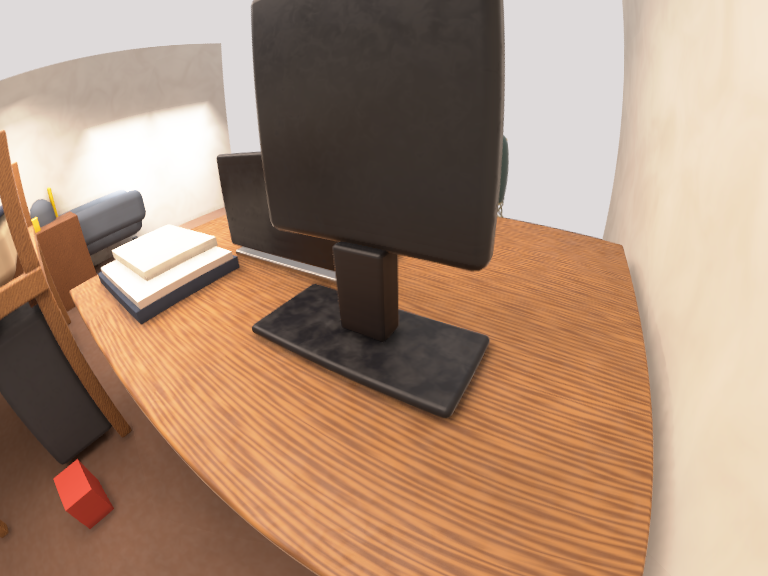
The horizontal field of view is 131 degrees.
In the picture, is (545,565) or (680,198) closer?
(545,565)

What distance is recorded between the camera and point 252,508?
0.455 metres

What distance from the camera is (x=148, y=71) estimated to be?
121.14 inches

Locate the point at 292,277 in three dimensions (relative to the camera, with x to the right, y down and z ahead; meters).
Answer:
(-0.324, -0.037, 1.163)

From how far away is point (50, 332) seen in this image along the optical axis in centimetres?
93.6

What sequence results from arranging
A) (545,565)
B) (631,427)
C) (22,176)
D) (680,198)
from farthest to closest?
1. (22,176)
2. (680,198)
3. (631,427)
4. (545,565)

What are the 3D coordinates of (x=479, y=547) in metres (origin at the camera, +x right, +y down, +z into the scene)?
(0.146, 0.396, 0.394)

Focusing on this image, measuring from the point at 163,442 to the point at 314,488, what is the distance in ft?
4.364

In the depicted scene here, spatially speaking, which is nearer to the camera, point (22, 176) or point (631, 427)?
point (631, 427)

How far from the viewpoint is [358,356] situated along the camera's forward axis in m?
0.757

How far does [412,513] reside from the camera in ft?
1.500

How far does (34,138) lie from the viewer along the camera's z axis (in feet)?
6.817

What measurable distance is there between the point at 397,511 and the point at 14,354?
1.600 metres

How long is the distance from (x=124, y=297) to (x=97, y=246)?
9.614 feet

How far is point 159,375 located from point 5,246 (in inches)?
39.84

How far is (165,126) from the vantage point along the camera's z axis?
11.922 ft

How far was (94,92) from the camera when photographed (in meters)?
2.555

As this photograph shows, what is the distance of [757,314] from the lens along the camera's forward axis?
1.033 feet

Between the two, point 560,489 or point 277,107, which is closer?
point 560,489

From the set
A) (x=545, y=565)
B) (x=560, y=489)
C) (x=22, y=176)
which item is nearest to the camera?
(x=545, y=565)

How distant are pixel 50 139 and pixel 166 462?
401.1 centimetres

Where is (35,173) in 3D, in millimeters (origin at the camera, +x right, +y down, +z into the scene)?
(-4052, -1331, 2234)

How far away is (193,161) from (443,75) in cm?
500.9
